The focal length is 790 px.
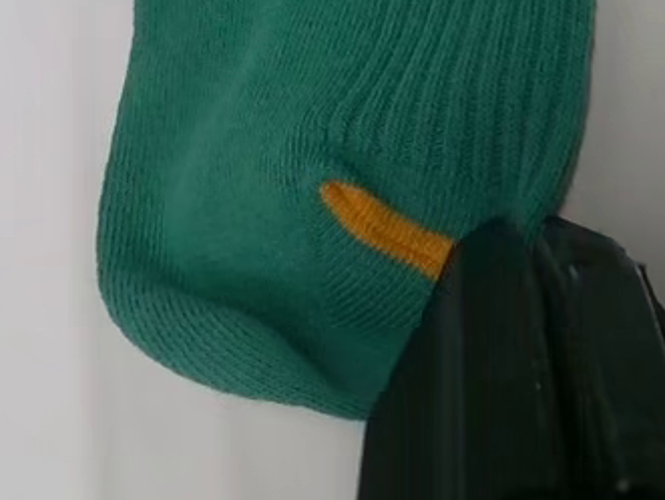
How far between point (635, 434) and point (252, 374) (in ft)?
0.187

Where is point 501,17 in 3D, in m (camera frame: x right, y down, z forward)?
(0.020, -0.028, 0.093)

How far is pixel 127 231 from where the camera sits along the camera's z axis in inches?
4.85

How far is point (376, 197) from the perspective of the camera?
3.87 inches

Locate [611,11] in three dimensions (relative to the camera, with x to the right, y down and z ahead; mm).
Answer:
(36, -31, 96)

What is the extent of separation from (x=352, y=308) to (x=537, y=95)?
0.035 m

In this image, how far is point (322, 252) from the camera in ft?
0.332

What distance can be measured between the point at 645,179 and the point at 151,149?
0.074 meters

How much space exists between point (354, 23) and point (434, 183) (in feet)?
0.083

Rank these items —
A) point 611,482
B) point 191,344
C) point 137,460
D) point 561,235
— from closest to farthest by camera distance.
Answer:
1. point 611,482
2. point 561,235
3. point 191,344
4. point 137,460

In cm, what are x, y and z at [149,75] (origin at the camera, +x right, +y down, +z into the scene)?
(-2.9, -2.8, 13.2)

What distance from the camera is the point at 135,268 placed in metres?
0.120

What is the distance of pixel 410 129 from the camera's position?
9.6cm

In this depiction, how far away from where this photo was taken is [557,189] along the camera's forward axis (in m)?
0.092

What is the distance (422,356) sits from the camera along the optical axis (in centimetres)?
6.9

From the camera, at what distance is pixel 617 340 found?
66 millimetres

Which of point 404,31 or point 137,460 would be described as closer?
point 404,31

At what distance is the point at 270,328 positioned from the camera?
106mm

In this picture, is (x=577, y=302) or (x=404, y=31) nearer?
(x=577, y=302)

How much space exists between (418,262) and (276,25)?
0.140 feet

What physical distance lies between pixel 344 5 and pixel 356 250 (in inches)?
1.32

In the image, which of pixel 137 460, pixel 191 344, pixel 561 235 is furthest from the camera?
pixel 137 460
